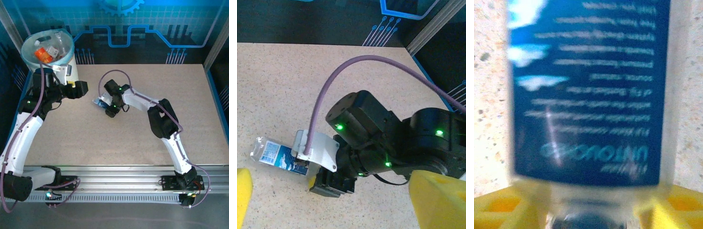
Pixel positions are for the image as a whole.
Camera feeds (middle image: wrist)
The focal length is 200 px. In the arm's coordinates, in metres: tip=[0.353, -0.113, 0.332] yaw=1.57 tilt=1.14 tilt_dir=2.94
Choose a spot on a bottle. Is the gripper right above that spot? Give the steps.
Bottle: at (274, 154)
Spot straight below the gripper: (257, 227)
Error right in the image ≈ 0.003 m
Error up in the image ≈ 0.110 m
Image right, in the arm's axes = (cos(yaw), sin(yaw)) = (cos(1.57), sin(1.57)) = (0.001, 1.000)
Image up, in the arm's axes = (-sin(yaw), cos(yaw)) = (-1.000, 0.001)
Move = error right · image right + error up · image up = 0.003 · (0.001, 1.000) + 0.110 · (-1.000, 0.001) = (-0.110, 0.003) m
New position = tip + move = (0.353, -0.113) + (-0.110, 0.003) = (0.243, -0.110) m
Distance to move = √((-0.110)² + 0.003²) = 0.110 m
Lined up (within 0.02 m)? 0.110 ≥ 0.02, so no
